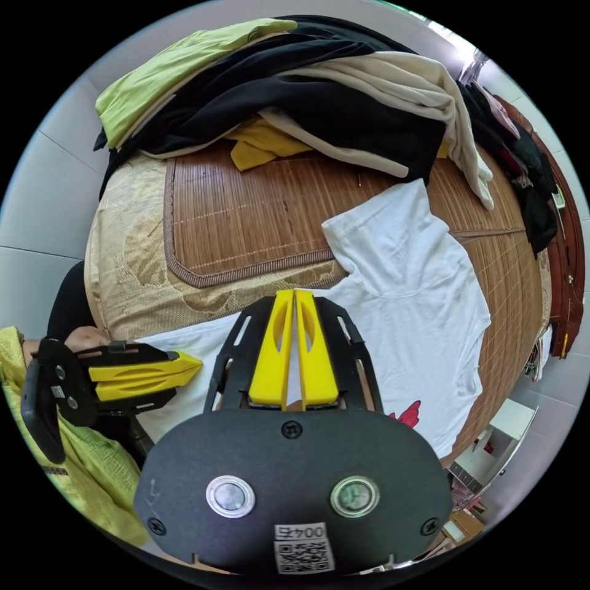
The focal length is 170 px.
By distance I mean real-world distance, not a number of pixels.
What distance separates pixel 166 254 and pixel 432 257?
1.211ft

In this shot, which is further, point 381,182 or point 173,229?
point 381,182

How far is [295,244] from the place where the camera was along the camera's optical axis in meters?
0.197

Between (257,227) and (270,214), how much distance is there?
23 millimetres

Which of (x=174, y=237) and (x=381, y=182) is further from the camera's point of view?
(x=381, y=182)

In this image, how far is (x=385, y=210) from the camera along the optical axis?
7.82 inches

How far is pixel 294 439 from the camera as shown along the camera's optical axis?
1.65 inches

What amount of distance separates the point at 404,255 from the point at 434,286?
0.076 metres

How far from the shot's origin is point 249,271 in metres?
0.189

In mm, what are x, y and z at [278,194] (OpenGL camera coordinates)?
(-24, 134, -193)

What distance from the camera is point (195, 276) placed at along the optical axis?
0.583ft

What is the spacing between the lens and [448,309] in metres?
0.219

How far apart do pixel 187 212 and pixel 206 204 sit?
0.027 m

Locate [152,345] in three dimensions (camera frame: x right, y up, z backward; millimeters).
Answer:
(-173, -54, -157)

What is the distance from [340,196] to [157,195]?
0.256m

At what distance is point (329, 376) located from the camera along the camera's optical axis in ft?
0.218

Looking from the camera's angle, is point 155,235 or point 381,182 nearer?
point 155,235

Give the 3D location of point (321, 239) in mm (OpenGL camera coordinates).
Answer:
(29, 73, -200)

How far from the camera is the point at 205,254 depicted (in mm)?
181

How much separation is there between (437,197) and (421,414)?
1.358ft

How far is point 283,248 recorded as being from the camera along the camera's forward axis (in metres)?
0.195
